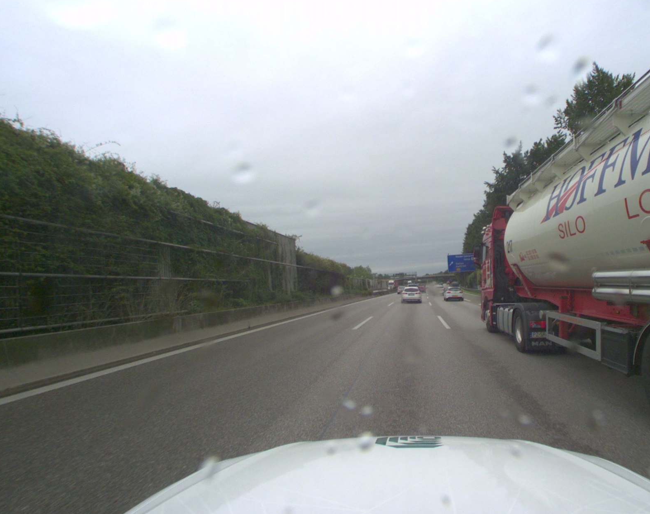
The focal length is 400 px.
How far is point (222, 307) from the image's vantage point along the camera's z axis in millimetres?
15036

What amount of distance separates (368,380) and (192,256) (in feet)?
31.1

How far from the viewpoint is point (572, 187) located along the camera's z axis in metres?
5.43

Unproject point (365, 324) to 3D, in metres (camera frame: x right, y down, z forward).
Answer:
(1.70, 2.69, 15.92)

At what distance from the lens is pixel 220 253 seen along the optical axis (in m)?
16.0

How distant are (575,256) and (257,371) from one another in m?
5.76

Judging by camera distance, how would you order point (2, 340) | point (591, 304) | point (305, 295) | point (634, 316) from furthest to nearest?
point (305, 295), point (2, 340), point (591, 304), point (634, 316)

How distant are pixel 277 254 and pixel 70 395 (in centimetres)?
1659

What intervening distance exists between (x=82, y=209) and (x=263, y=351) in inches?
198

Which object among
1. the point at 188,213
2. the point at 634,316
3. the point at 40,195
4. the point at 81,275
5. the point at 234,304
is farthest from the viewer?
the point at 234,304

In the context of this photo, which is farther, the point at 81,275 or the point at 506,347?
the point at 81,275

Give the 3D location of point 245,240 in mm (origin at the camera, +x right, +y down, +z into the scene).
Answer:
(-3251, -634, 18620)

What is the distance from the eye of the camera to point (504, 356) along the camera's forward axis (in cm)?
783

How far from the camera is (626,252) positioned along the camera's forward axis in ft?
13.7

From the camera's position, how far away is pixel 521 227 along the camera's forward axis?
7.94 metres

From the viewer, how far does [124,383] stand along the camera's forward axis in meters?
7.30

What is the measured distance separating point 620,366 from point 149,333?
1014cm

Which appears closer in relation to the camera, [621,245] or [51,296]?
[621,245]

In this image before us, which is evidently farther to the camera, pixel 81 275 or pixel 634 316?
pixel 81 275

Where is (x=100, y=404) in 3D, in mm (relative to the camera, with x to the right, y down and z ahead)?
(-2942, 1996, 6006)

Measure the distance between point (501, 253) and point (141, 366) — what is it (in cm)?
901

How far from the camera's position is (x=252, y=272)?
18.9 meters

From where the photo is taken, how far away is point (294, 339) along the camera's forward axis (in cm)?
1203
